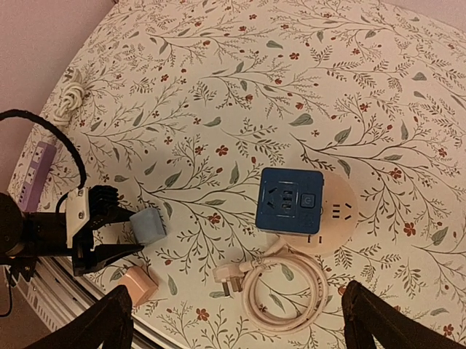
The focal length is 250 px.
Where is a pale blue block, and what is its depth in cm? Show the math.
Location: (146, 222)
Endpoints: (142, 210), (153, 242)
Apparent span = √((153 − 142)² + (242 − 210)²) = 34 px
Actual span ≈ 4.6 cm
Distance from the camera = focal length × actual span ÷ apparent span = 250 × 4.6 ÷ 34 = 33.8 cm
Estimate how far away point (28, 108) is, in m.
0.519
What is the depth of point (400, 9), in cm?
35.5
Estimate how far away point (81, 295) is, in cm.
34.1
